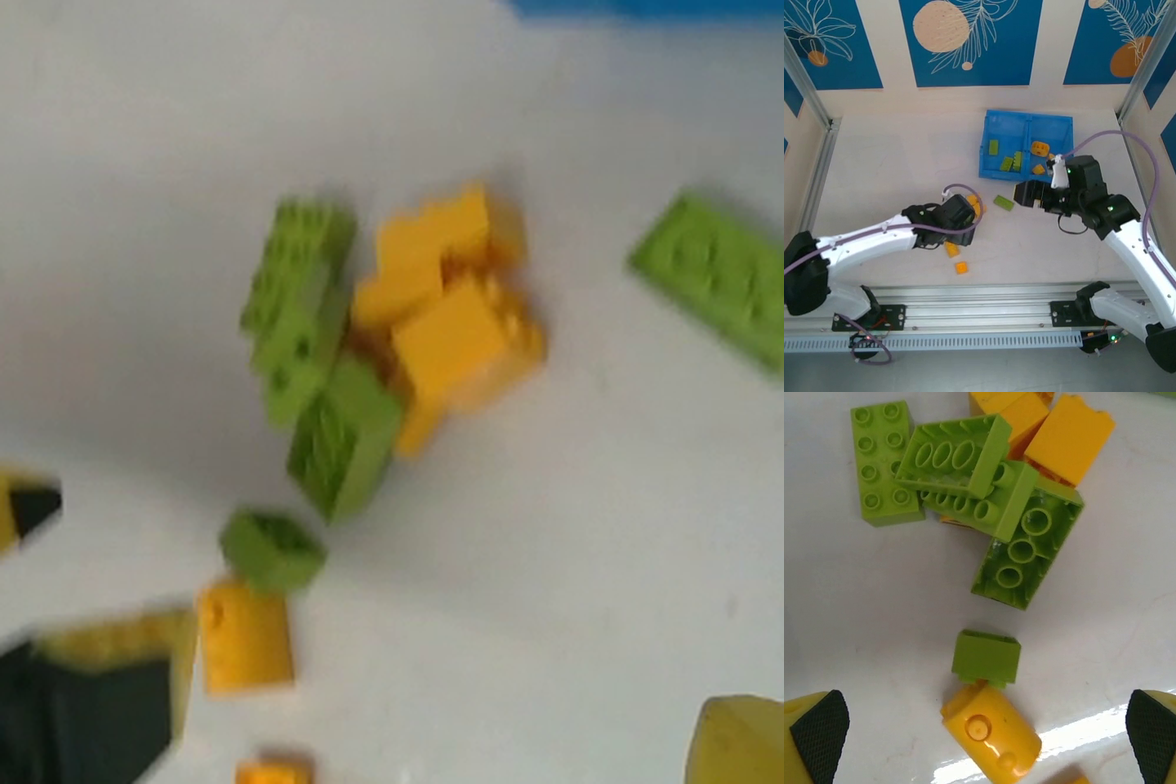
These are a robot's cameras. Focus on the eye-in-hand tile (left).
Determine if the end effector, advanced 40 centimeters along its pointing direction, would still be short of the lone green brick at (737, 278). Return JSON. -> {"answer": false}
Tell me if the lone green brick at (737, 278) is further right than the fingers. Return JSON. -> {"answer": true}
